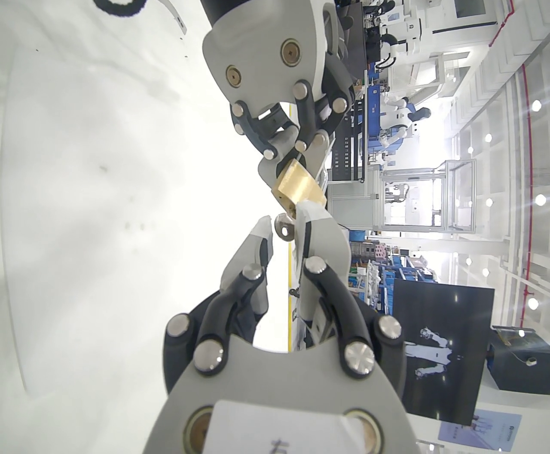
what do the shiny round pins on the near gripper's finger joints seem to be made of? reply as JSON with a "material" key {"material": "metal"}
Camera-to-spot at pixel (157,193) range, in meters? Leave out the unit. 0.250
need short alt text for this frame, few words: Two robot grippers meeting over a white surface
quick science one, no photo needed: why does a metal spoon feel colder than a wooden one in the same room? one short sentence Metal conducts heat away from your hand faster than wood does.
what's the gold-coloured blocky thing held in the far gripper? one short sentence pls It looks like a brass padlock.
